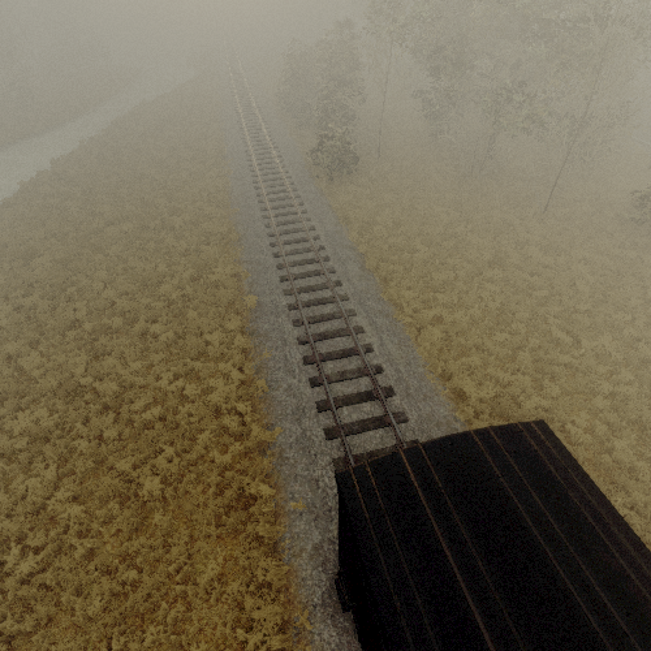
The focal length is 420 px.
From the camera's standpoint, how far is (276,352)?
49.3 ft

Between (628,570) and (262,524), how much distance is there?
7847 mm

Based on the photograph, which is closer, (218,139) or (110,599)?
(110,599)

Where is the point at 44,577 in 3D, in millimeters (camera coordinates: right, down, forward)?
(-6780, 6043, 10076)

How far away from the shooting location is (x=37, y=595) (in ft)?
32.1

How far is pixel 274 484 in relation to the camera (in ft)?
38.2

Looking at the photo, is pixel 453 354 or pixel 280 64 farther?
pixel 280 64

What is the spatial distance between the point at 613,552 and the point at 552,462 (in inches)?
47.6

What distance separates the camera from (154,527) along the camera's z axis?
1106 cm

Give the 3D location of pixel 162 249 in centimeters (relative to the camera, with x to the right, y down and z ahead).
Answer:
(-851, -400, 2101)

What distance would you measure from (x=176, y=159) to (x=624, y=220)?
2888 cm

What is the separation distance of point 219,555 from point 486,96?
24.6 m

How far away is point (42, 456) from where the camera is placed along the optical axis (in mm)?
12232

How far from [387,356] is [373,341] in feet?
2.58

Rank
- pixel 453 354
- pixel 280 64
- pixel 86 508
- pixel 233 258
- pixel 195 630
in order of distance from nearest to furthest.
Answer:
pixel 195 630 → pixel 86 508 → pixel 453 354 → pixel 233 258 → pixel 280 64

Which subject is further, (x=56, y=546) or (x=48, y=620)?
(x=56, y=546)

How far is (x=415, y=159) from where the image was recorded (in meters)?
27.8

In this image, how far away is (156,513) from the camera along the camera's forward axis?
437 inches

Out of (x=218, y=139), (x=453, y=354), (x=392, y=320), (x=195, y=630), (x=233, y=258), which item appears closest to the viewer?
(x=195, y=630)

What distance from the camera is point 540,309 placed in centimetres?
1687
